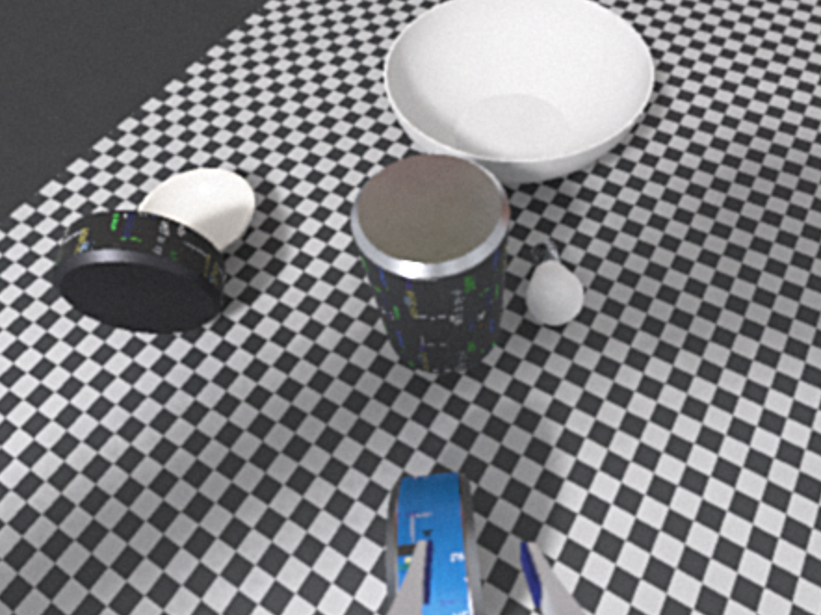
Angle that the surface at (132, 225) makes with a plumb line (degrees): 69
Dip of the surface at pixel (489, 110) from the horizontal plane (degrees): 0
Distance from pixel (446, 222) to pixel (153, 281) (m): 0.17
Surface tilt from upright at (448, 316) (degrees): 0
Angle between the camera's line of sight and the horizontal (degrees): 57
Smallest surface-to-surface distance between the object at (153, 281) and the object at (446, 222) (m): 0.09
